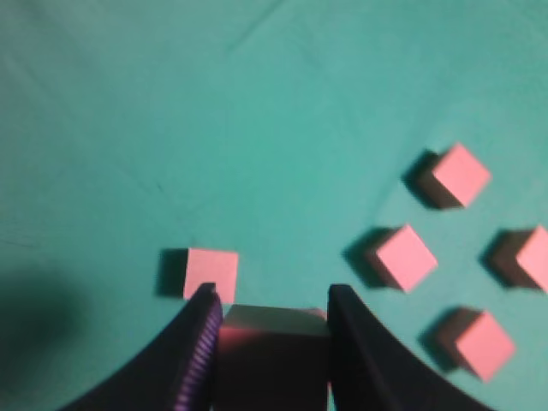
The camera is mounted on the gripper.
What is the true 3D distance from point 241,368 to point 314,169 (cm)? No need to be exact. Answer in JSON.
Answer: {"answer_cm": 21}
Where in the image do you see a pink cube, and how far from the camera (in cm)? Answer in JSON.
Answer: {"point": [271, 346], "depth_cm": 10}
